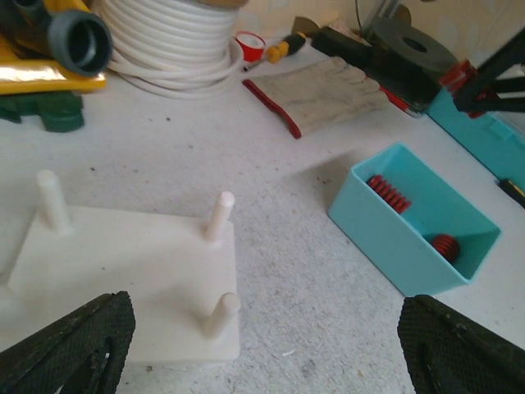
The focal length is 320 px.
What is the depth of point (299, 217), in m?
0.348
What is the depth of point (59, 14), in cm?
27.4
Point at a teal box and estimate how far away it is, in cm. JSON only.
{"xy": [392, 238], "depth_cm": 30.2}
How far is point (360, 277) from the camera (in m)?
0.323
